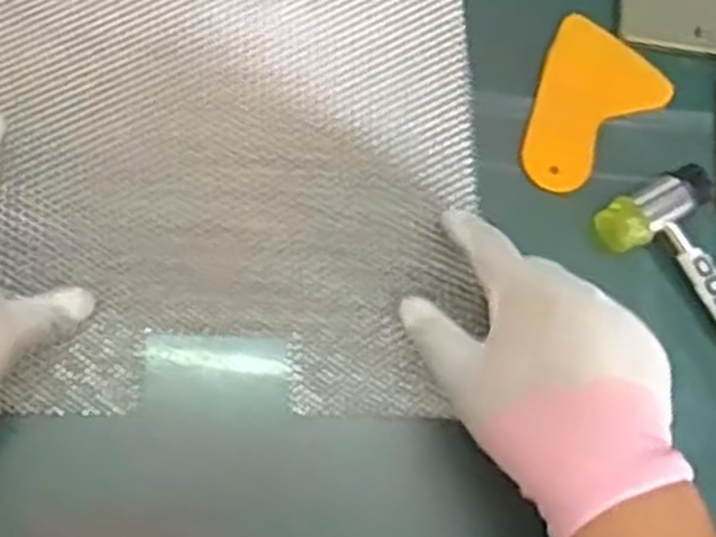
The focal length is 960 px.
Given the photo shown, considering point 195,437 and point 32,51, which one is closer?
point 32,51

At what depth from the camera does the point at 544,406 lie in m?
0.438

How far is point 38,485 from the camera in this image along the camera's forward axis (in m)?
0.546

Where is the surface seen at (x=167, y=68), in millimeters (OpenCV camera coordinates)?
(-109, -113, 526)

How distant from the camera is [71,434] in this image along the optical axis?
55.2 centimetres

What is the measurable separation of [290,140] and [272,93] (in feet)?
0.097

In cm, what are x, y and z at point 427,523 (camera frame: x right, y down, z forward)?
(3.4, 13.5, 54.7)

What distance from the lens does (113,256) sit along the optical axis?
0.493m

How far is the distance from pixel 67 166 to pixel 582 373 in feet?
0.904

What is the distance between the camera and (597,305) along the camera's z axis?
45.8 centimetres

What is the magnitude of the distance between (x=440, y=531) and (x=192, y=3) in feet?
1.056

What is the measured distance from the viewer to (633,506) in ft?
1.362

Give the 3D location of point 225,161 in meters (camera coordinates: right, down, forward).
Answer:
(-0.074, -0.059, 0.516)

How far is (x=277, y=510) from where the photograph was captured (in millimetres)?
564

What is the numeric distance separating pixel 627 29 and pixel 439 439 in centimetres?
25.7

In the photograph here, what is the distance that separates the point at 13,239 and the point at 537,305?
260 millimetres

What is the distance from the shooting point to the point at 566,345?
440 mm

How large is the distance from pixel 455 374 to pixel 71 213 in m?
0.211

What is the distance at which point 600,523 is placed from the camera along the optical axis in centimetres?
41.7

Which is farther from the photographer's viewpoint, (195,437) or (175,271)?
(195,437)
